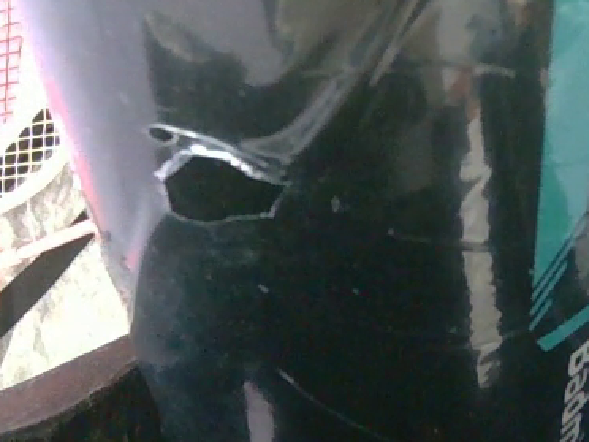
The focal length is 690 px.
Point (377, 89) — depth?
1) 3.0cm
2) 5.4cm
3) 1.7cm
2
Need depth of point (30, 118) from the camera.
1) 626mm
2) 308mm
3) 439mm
3
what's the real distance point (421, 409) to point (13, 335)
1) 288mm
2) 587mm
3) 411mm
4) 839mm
3
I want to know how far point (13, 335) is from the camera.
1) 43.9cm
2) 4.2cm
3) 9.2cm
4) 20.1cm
1
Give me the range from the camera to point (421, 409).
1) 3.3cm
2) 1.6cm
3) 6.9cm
3
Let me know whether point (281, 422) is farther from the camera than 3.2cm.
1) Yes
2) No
1
